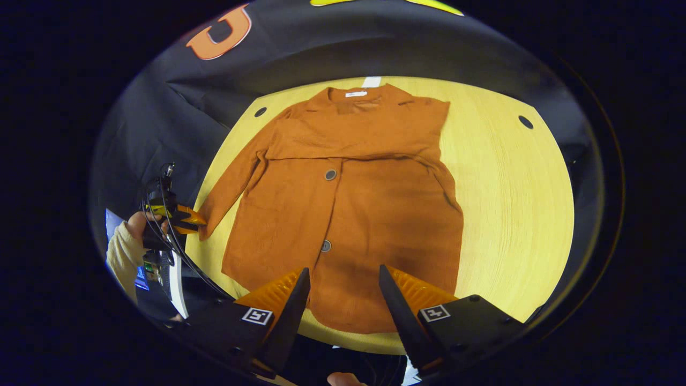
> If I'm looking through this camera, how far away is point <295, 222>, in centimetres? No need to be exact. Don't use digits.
twenty-eight centimetres
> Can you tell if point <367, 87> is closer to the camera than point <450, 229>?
no
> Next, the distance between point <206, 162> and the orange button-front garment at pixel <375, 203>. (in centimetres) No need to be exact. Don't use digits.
one hundred centimetres
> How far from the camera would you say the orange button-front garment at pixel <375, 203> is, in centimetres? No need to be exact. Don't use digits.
twenty-six centimetres
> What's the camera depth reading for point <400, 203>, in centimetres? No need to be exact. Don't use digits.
twenty-five centimetres
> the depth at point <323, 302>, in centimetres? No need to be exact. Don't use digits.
twenty-three centimetres
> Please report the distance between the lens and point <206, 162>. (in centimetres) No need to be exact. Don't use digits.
seventy-four centimetres
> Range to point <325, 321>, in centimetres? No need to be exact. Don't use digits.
twenty-one centimetres
